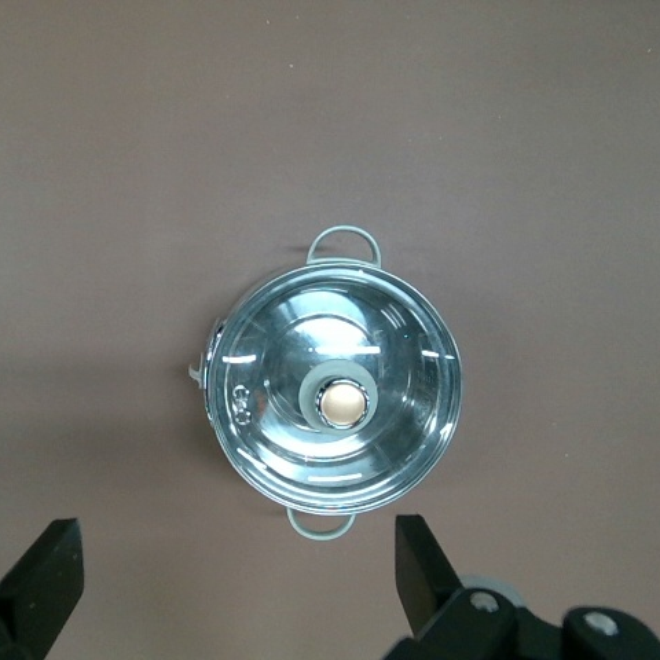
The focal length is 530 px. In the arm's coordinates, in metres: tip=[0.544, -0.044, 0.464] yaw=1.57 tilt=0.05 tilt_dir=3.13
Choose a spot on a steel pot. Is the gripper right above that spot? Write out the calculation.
Steel pot: pixel (327, 377)
Where the gripper would land: (260, 362)
Offset right in the image ≈ 0.060 m
Offset up in the image ≈ 0.001 m
Image right, in the arm's axes = (cos(yaw), sin(yaw)) = (cos(1.57), sin(1.57)) = (0.001, 1.000)
Image up, in the arm's axes = (-sin(yaw), cos(yaw)) = (-1.000, 0.001)
Move = offset right × image right + offset up × image up = 0.060 × (0.001, 1.000) + 0.001 × (-1.000, 0.001) = (-0.001, 0.060) m
New position = tip + move = (0.544, -0.044) + (-0.001, 0.060) = (0.543, 0.016) m
Distance to move = √((-0.001)² + 0.060²) = 0.060 m
Lined up (within 0.02 m)? 0.060 ≥ 0.02, so no
